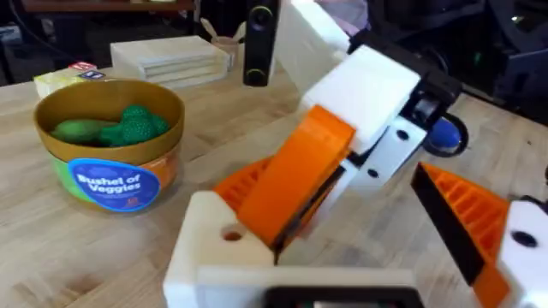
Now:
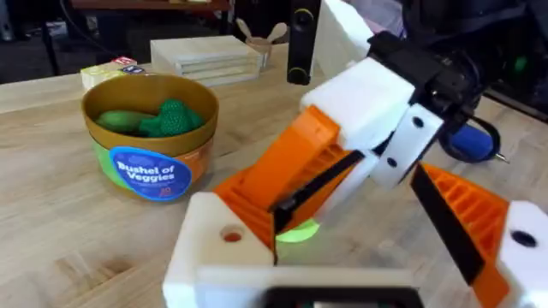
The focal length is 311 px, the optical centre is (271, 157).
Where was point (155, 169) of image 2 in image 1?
[119, 180]
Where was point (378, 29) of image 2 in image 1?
[342, 25]
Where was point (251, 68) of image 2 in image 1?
[218, 68]
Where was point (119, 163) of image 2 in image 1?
[79, 176]
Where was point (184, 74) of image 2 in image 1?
[148, 78]
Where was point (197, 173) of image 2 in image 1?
[165, 180]
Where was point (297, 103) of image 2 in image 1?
[266, 102]
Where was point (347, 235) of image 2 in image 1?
[322, 232]
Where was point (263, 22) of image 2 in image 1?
[228, 21]
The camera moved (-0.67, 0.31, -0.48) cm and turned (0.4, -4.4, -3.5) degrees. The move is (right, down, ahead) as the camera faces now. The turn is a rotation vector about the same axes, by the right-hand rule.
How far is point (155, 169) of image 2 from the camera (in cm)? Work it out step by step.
In image 1: (119, 180)
Lens distortion: small
With the camera's turn undone = (119, 180) rotated by (-0.4, 4.4, 3.5) degrees = (146, 173)
Disparity in x = 146 − 155 = -9 px, too small to triangulate
Estimated depth ≈ 31.0 cm
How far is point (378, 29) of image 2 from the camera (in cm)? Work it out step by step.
In image 1: (342, 25)
Lens distortion: small
With the camera's turn undone = (342, 25) rotated by (-0.4, 4.4, 3.5) degrees = (375, 30)
Disparity in x = 375 − 378 = -3 px, too small to triangulate
Estimated depth ≈ 80.4 cm
